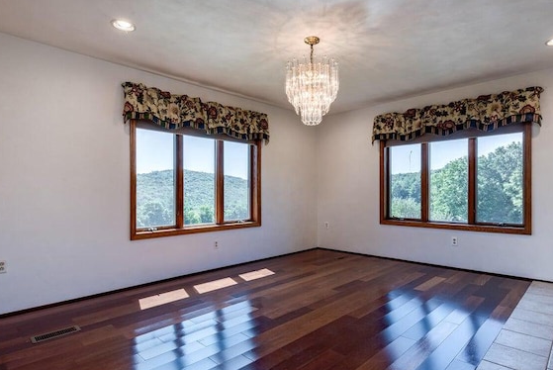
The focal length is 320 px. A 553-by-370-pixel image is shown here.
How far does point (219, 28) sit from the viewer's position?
2922 millimetres

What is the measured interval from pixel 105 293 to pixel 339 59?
3.63 m

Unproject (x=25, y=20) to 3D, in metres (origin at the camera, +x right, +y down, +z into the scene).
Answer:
(-2.11, -1.38, 2.83)

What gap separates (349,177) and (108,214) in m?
3.82

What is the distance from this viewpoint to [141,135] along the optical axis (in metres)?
3.98

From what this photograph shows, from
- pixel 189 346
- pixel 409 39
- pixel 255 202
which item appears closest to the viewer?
pixel 189 346

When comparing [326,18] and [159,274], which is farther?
[159,274]

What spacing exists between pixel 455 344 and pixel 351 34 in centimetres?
272

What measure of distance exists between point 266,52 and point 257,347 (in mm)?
2792

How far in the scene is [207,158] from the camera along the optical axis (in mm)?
4654

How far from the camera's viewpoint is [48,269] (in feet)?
10.6

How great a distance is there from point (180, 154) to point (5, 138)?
174cm

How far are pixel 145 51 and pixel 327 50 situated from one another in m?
1.88

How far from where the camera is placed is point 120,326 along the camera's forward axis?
2.71 metres

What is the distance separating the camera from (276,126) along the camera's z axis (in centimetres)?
550

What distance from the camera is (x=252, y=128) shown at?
5.01m

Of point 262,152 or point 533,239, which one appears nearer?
point 533,239

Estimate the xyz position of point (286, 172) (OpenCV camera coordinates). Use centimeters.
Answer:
(18, -21, 564)

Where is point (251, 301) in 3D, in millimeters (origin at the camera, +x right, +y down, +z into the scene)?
(-253, 1202, 3308)

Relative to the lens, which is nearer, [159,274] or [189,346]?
[189,346]

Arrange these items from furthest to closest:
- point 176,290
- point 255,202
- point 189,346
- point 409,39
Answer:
1. point 255,202
2. point 176,290
3. point 409,39
4. point 189,346

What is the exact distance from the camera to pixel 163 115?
13.1 ft

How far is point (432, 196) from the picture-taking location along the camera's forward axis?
4854mm
